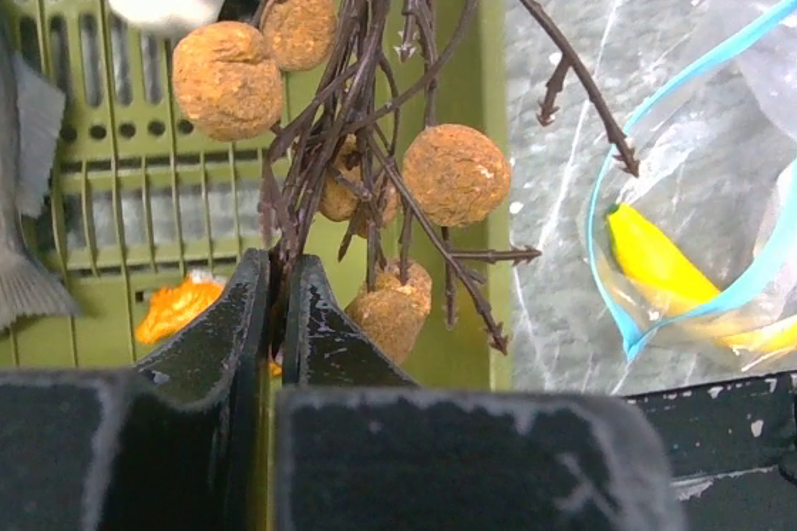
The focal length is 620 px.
- Using column numbers that increase to the right, is the column of the teal zip strip the bigger number compared with the brown ball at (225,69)?
- yes
- Counting objects from the left edge of the photo, would the brown ball be counted before the teal zip strip?
- yes
- In a depth map where nearer surfaces are rendered brighter, which of the teal zip strip or the brown ball would appear darker?
- the teal zip strip
